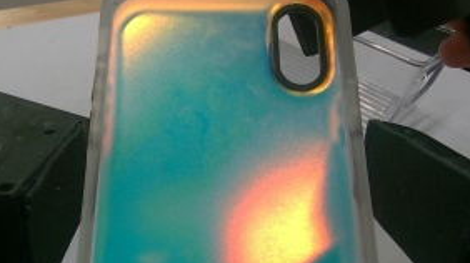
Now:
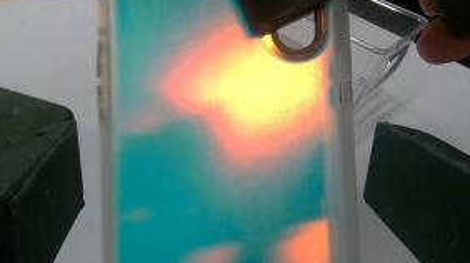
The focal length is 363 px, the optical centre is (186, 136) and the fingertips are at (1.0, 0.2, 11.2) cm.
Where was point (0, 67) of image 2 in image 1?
[32, 83]
